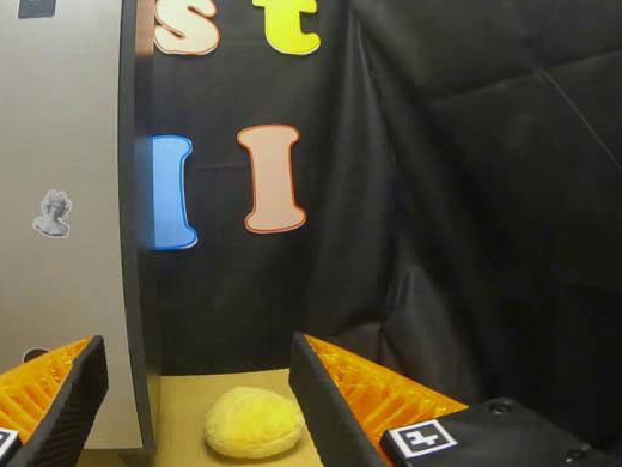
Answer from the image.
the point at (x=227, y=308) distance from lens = 0.924 meters
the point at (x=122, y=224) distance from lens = 0.333 meters
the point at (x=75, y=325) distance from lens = 0.316 meters
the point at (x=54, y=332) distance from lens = 0.304 meters
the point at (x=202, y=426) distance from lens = 0.586 meters
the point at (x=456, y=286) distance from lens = 0.819 meters
